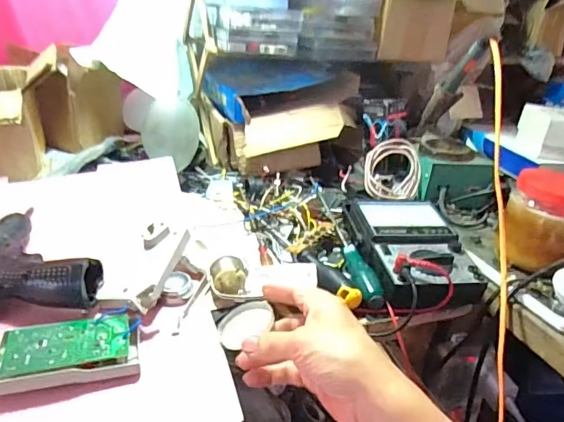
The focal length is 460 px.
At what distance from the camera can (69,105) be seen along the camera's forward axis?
0.72 metres

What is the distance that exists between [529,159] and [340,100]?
0.31 meters

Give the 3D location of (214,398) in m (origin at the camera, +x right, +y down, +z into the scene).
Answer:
(-0.055, 0.154, 0.376)

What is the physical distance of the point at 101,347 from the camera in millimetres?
392

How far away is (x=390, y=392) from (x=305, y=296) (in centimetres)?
11.9

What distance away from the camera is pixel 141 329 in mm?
440

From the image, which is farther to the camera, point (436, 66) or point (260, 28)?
point (436, 66)

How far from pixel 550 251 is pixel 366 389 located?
33.8 cm

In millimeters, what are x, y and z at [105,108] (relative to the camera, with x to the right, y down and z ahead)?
(-296, -173, 769)

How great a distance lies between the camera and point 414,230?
545mm

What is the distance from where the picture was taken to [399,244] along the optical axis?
20.80 inches

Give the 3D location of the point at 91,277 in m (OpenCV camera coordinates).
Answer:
(-0.188, 0.066, 0.452)

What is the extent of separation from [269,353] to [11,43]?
0.70m

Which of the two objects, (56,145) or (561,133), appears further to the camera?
(56,145)

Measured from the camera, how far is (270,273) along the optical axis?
0.51 meters

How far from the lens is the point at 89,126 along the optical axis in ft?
2.47

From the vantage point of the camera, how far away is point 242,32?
0.66 meters

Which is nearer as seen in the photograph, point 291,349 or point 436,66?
point 291,349

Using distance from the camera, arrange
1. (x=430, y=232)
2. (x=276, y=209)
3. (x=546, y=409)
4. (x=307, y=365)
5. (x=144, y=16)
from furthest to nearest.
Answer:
(x=144, y=16)
(x=546, y=409)
(x=276, y=209)
(x=430, y=232)
(x=307, y=365)

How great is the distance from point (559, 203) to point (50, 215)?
0.62m

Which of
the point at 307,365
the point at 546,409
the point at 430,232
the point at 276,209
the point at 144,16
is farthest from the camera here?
the point at 144,16

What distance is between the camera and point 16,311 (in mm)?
450

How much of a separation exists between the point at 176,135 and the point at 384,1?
367mm
